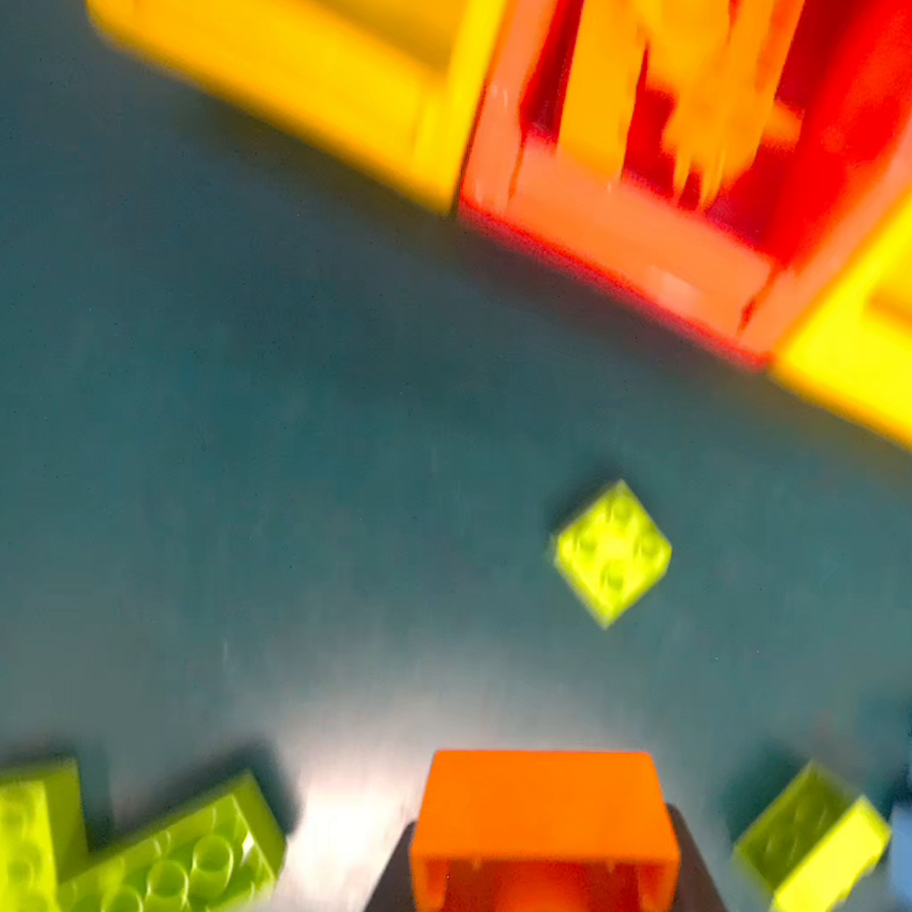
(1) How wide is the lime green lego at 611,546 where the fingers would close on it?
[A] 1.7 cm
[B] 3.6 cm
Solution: B
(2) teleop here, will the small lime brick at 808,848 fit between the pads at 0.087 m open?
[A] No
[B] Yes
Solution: B
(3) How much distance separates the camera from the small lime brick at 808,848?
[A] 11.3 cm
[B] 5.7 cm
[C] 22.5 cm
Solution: C
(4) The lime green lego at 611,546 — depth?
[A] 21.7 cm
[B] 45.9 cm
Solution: A
